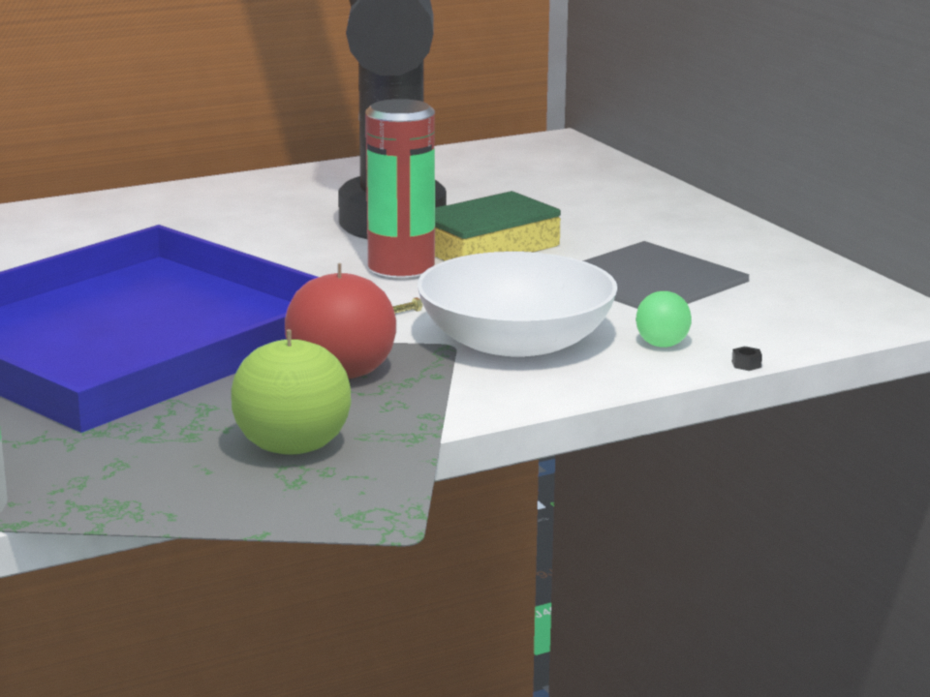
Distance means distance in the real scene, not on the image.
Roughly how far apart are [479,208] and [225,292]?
233mm

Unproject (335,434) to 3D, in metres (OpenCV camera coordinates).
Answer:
(-0.080, 0.053, 1.108)

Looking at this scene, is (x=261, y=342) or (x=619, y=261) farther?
(x=619, y=261)

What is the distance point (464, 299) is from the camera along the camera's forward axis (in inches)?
52.17

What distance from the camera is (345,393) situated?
1102mm

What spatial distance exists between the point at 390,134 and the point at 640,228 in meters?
0.274

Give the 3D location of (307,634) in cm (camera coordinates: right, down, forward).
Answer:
(-17.5, 31.8, 200.2)

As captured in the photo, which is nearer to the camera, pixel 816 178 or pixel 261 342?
pixel 261 342

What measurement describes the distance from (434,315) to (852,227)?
0.398 m

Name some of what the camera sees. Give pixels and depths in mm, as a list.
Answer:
- bowl (516,298): 1337 mm
- can (400,188): 1379 mm

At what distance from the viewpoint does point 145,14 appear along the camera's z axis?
5.495 ft

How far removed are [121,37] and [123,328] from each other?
0.465 meters

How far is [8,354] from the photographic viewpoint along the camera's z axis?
1.256 meters

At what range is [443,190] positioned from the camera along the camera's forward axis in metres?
1.521

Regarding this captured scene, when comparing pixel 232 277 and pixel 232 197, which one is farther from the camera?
pixel 232 197

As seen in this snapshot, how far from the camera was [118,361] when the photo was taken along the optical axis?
1246mm

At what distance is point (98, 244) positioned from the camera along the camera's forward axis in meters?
1.399

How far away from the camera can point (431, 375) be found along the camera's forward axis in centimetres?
123.5
